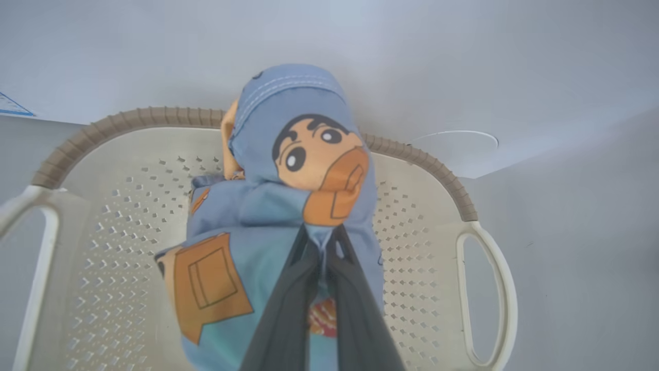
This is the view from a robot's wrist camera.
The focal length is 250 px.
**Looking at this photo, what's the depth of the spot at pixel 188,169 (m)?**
Looks like 0.200 meters.

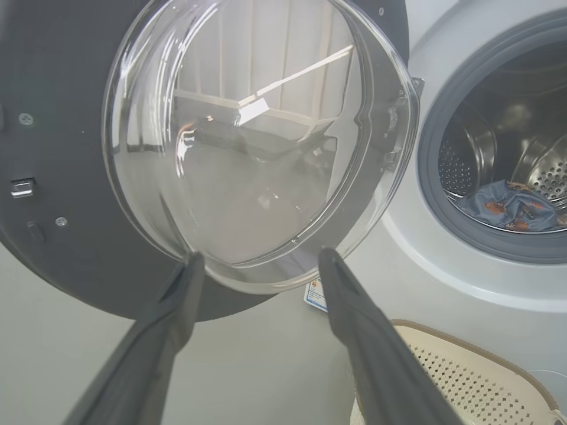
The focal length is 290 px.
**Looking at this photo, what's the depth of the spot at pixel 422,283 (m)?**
Looks like 0.514 meters.

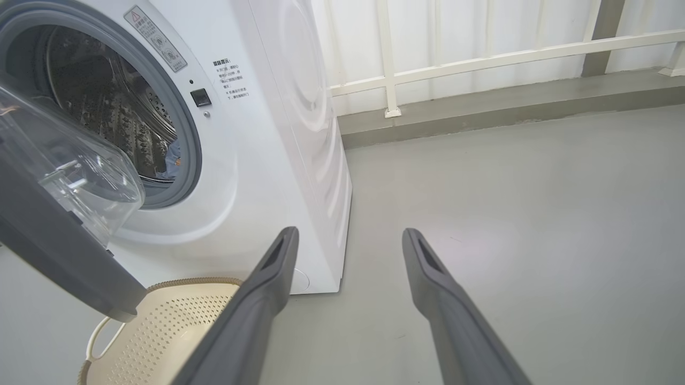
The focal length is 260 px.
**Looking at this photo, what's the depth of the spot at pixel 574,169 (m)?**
Looks like 0.712 meters.

